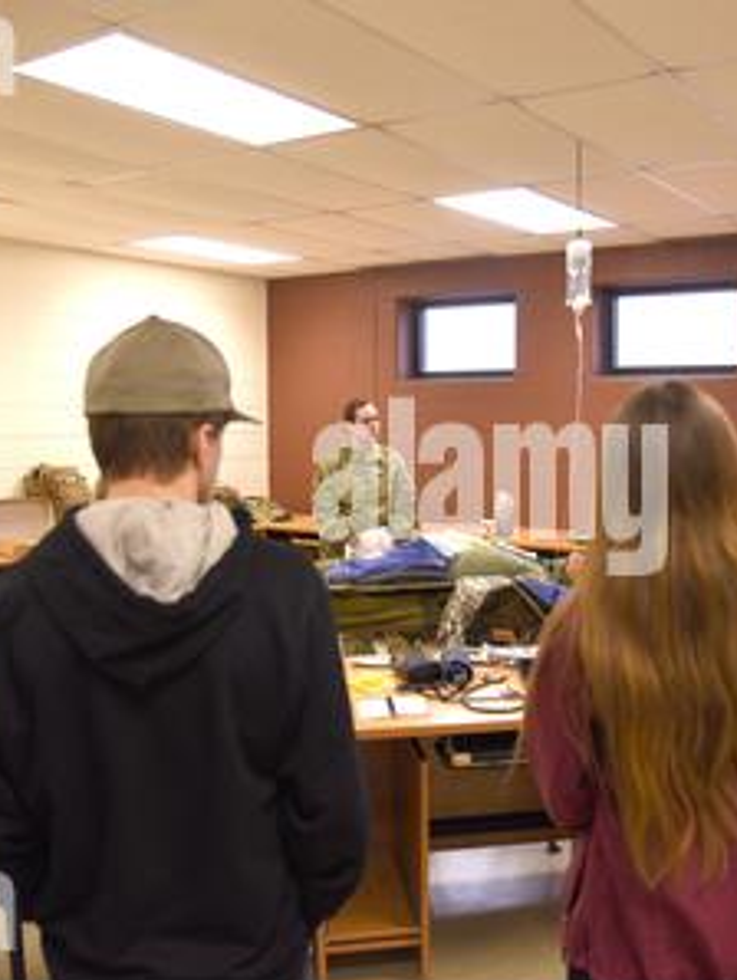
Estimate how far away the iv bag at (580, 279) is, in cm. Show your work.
Endpoints: (580, 234), (580, 315)
Actual span ≈ 33.8 cm
Span in the image = 315 − 234 = 81 px
Focal length ≈ 1020 px
Distance from the camera = focal length × actual span ÷ span in the image = 1020 × 33.8 ÷ 81 = 425.6 cm
